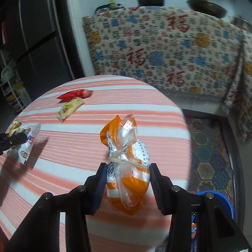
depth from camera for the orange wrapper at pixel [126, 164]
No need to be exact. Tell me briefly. Close to 11 centimetres.
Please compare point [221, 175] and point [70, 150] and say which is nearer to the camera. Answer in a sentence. Point [70, 150] sits closer.
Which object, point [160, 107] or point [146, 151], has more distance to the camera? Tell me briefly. Point [160, 107], I'd say.
